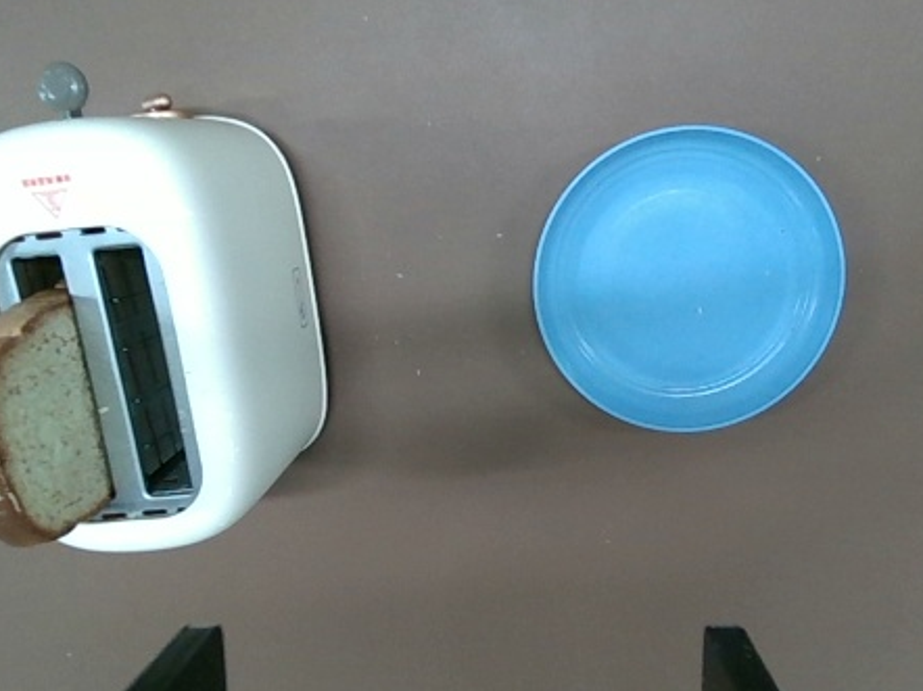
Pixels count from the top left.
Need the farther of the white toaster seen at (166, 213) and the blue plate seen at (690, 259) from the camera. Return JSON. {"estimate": "blue plate"}
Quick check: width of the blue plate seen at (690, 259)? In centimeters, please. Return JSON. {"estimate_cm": 20}
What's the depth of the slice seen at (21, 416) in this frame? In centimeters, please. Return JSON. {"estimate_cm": 35}
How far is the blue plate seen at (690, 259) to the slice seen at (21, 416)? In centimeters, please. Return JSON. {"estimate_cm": 39}
